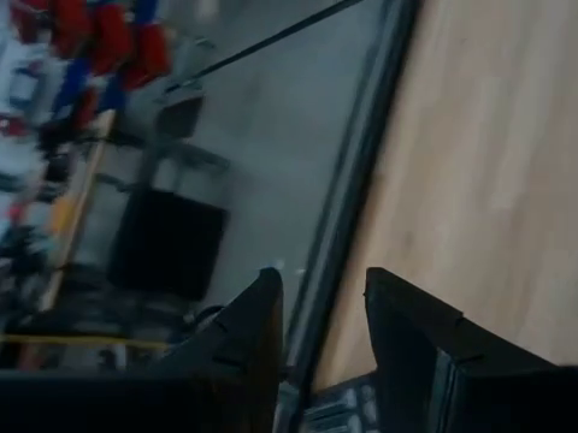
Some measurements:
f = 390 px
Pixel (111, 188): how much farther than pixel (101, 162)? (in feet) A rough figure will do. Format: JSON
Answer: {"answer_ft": 1}
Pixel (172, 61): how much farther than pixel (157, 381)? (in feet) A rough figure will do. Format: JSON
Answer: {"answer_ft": 12}
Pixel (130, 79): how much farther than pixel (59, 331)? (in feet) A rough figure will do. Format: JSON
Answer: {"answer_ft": 5}
